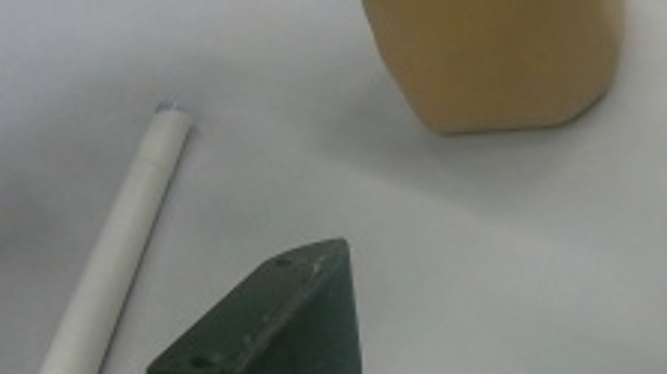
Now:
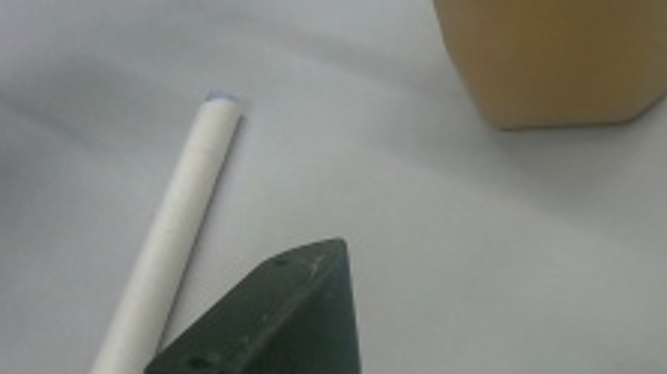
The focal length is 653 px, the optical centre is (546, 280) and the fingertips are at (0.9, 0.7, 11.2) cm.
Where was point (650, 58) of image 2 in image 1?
[580, 61]
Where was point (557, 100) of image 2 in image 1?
[492, 104]
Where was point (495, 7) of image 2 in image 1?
[419, 16]
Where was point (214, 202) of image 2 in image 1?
[162, 214]
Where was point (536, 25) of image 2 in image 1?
[462, 33]
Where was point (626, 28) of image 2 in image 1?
[551, 33]
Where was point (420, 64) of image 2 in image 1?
[355, 72]
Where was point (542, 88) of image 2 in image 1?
[476, 93]
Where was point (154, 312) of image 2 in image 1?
[100, 323]
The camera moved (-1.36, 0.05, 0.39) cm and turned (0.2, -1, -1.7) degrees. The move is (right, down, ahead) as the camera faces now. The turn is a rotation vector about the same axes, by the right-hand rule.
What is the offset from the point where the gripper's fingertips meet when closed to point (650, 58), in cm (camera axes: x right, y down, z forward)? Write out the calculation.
In image 1: (580, 61)
Lens distortion: small
Corrected for the turn = (580, 61) rotated by (-0.2, 1, 1.7) degrees = (598, 65)
Parallax in x = 598 − 650 = -52 px
Pixels from centre = 598 − 546 = 52 px
Depth = (focal length × move right − pixels from centre × move ahead) / parallax = (653 × (-1.36) − 52 × 0.39) / (-52) = (-888.08 − 20.28) / (-52) = -908.36 / (-52) = 17.5 cm
Right of the camera = (x − centre x) × depth / focal length = (650 − 546) × 17.5 / 653 = 2.8 cm
Down from the camera = (y − centre y) × depth / focal length = (58 − 280) × 17.5 / 653 = -5.9 cm
From the fingertips = (right, down, depth) − fingertips = (2.8, -5.9, 17.5) − (0.9, 0.7, 11.2) = (1.9, -6.6, 6.3) cm
Between the fingers? no
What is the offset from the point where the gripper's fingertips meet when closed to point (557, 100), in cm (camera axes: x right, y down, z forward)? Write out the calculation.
In image 1: (492, 104)
Lens distortion: small
Corrected for the turn = (492, 104) rotated by (-0.2, 1, 1.7) degrees = (509, 105)
Parallax in x = 509 − 557 = -48 px
Pixels from centre = 509 − 546 = -37 px
Depth = (focal length × move right − pixels from centre × move ahead) / parallax = (653 × (-1.36) − (-37) × 0.39) / (-48) = (-888.08 − (-14.43)) / (-48) = -873.65 / (-48) = 18.2 cm
Right of the camera = (x − centre x) × depth / focal length = (557 − 546) × 18.2 / 653 = 0.3 cm
Down from the camera = (y − centre y) × depth / focal length = (100 − 280) × 18.2 / 653 = -5.0 cm
From the fingertips = (right, down, depth) − fingertips = (0.3, -5.0, 18.2) − (0.9, 0.7, 11.2) = (-0.6, -5.7, 7.0) cm
Between the fingers? no
